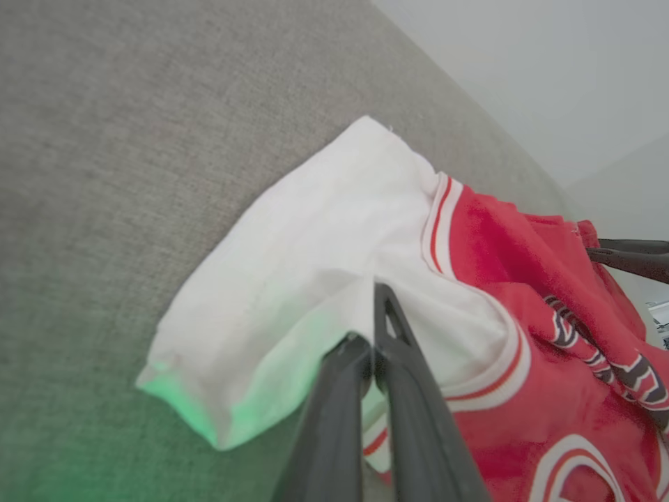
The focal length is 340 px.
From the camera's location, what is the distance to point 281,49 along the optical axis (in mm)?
162

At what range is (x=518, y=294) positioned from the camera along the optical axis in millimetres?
167

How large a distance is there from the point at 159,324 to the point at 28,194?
45mm

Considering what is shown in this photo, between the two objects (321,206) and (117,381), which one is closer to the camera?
(117,381)

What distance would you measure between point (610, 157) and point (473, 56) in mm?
395

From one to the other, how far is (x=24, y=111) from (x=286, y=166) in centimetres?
7.5

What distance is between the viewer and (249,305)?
0.342 ft

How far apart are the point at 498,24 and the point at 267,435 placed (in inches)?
22.60

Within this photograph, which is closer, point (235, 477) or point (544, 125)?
point (235, 477)

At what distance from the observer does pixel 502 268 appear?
18.2 cm

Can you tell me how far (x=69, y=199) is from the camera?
9.5 centimetres

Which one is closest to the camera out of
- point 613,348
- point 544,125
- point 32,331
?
point 32,331

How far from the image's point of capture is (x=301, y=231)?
122 mm

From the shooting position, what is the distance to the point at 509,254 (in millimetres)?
179

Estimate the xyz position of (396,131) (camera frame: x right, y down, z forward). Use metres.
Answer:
(0.034, -0.067, 0.186)

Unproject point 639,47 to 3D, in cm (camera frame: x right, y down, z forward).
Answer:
(45.7, -30.8, 44.7)

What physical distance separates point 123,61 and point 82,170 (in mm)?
44

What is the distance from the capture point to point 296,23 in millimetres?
177

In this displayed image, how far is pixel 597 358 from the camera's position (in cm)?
19.6

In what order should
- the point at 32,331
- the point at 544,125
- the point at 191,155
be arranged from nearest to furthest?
the point at 32,331
the point at 191,155
the point at 544,125

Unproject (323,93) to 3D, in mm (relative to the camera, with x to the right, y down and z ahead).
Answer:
(-5, -76, 164)

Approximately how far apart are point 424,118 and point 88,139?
0.177m

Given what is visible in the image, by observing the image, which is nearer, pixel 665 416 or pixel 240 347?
pixel 240 347
